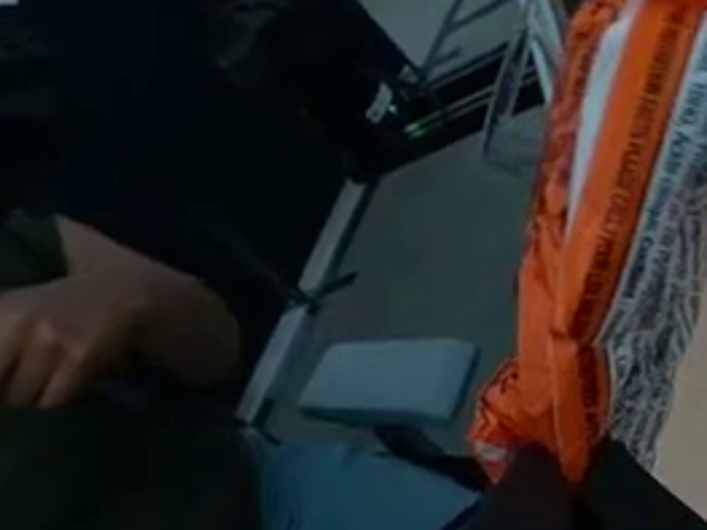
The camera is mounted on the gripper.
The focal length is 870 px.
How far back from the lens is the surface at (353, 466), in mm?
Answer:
I'd say 858 millimeters.
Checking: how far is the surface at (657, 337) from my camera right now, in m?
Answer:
The surface at (657, 337) sits about 0.098 meters away.
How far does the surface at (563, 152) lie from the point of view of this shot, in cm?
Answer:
Its depth is about 9.5 centimeters.
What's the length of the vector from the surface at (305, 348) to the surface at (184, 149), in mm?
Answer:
Straight line: 703 millimeters.
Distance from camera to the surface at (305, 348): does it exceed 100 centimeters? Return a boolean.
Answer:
True
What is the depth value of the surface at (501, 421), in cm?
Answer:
Looks like 10.1 centimeters.
